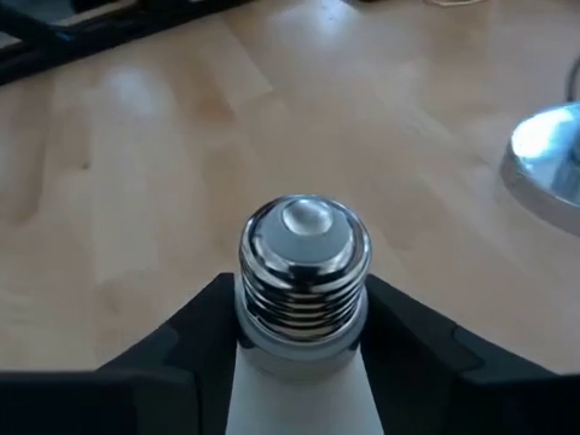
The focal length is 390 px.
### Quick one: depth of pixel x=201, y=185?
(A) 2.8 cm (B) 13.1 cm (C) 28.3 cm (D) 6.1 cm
(C) 28.3 cm

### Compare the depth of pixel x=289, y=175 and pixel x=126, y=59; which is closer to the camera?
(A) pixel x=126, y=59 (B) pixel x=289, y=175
(B) pixel x=289, y=175

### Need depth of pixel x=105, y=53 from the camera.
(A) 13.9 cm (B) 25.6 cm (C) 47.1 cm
(C) 47.1 cm

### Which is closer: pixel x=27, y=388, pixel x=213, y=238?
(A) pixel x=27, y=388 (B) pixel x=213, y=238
(A) pixel x=27, y=388

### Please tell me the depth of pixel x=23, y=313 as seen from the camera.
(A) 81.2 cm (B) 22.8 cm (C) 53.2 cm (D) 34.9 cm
(B) 22.8 cm

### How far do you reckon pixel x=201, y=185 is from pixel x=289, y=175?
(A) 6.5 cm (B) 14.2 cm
(A) 6.5 cm

